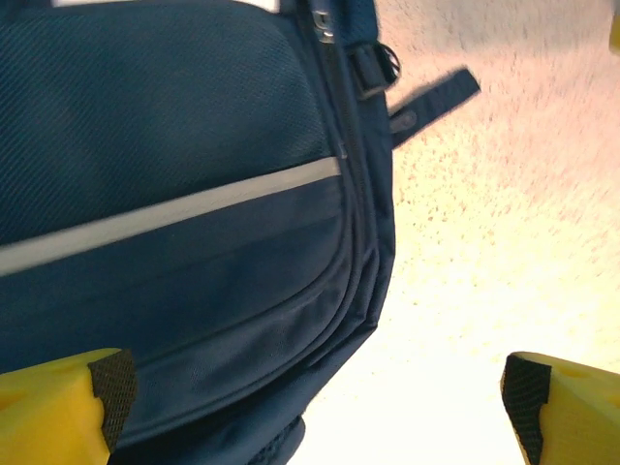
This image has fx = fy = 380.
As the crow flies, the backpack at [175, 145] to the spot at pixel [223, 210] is 3.8 cm.
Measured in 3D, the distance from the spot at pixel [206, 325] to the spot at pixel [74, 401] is 9.1 cm.
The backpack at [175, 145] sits 17.4 cm from the camera.
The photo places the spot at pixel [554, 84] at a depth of 34.3 cm.
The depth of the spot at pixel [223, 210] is 17.1 cm.
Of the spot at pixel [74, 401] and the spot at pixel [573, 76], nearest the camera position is the spot at pixel [74, 401].
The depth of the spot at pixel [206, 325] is 16.3 cm.
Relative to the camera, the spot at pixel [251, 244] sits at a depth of 17.4 cm.
